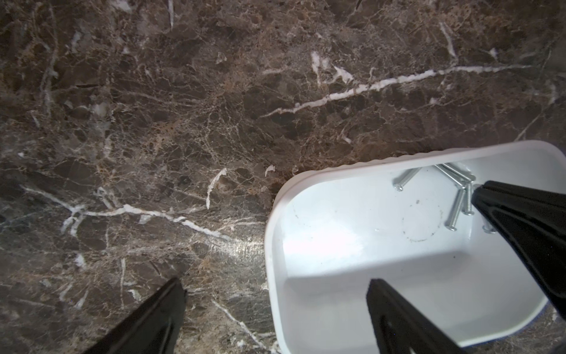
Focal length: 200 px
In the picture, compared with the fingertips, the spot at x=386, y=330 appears lower.
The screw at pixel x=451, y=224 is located 234 mm from the end effector's fingertips.
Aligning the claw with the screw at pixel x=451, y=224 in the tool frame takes 196 mm right and 57 mm down.
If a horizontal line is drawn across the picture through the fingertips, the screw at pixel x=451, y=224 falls above it.
